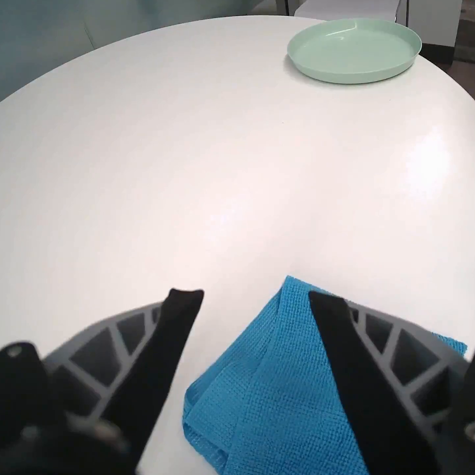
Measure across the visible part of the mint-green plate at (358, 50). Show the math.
Actual size ≈ 18.1 cm
Edges: (289, 56), (421, 45)
Apparent size = √((421 - 289)² + (56 - 45)²) = 132 px
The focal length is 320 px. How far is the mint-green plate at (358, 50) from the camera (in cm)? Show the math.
Distance from the camera = focal length × actual size / apparent size = 320 × 18.1 / 132 = 43.9 cm
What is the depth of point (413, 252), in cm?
23.5
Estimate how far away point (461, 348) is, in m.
0.174
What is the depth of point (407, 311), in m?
0.208
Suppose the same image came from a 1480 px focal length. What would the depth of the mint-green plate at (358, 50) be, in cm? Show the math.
Distance from the camera = focal length × actual size / apparent size = 1480 × 18.1 / 132 = 202.9 cm
